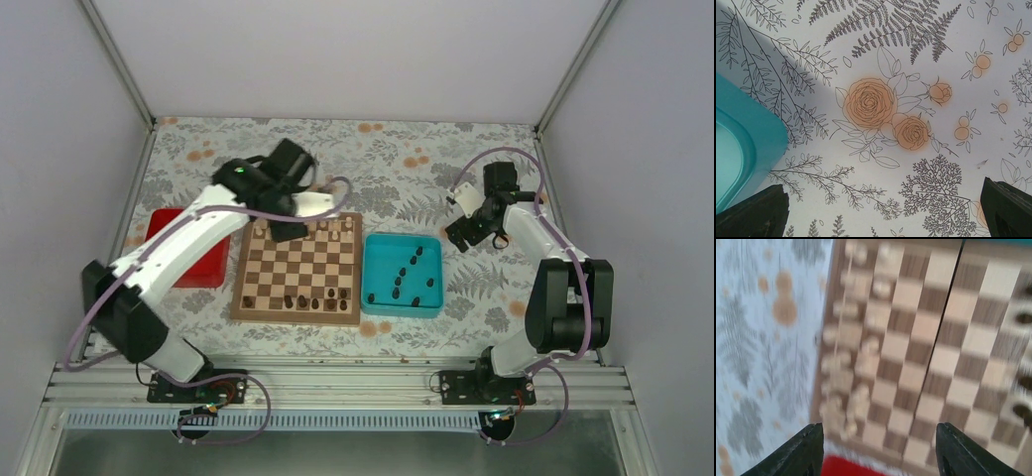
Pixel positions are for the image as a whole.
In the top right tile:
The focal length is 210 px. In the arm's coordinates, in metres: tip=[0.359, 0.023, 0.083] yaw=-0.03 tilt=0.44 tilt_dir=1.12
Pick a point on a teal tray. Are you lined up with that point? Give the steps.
Teal tray: pixel (724, 123)
Where the gripper would land: (872, 158)
Gap right in the picture: about -0.076 m
Gap up in the picture: about 0.033 m
Picture right, in the arm's axes = (cos(yaw), sin(yaw)) = (cos(-0.03), sin(-0.03)) = (1.000, -0.030)
Picture up, in the arm's axes = (-sin(yaw), cos(yaw)) = (0.030, 1.000)
Move = gap right * picture right + gap up * picture up = -0.076 * (1.000, -0.030) + 0.033 * (0.030, 1.000) = (-0.075, 0.035) m
New position = tip + move = (0.359, 0.023) + (-0.075, 0.035) = (0.284, 0.058) m
Distance to move = sqrt((-0.075)^2 + 0.035^2) = 0.083 m
Lined up (within 0.02 m)? 0.083 >= 0.02, so no
